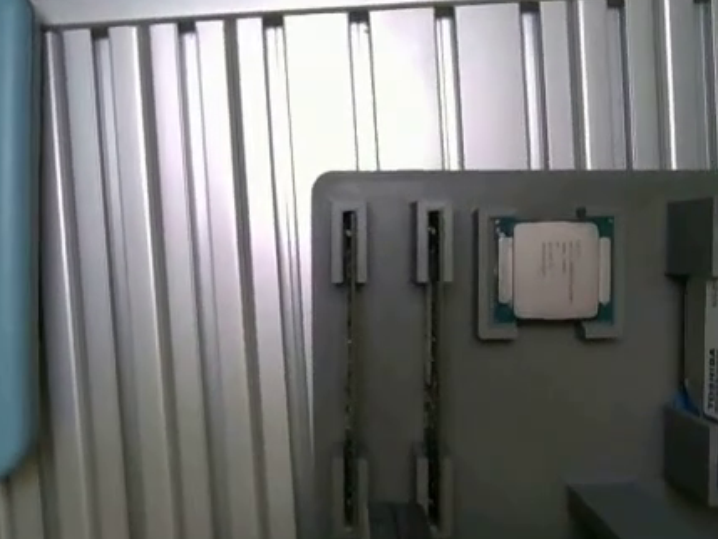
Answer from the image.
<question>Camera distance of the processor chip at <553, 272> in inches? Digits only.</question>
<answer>11.3</answer>
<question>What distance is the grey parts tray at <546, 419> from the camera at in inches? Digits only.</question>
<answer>11.9</answer>
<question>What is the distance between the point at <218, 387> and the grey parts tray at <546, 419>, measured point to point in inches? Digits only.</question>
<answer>6.0</answer>
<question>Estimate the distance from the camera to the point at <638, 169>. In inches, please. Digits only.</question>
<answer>11.9</answer>
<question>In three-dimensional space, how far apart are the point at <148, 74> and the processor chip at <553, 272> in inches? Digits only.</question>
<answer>8.1</answer>
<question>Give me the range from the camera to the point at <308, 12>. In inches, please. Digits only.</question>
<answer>12.0</answer>
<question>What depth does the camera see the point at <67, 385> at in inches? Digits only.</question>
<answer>12.0</answer>
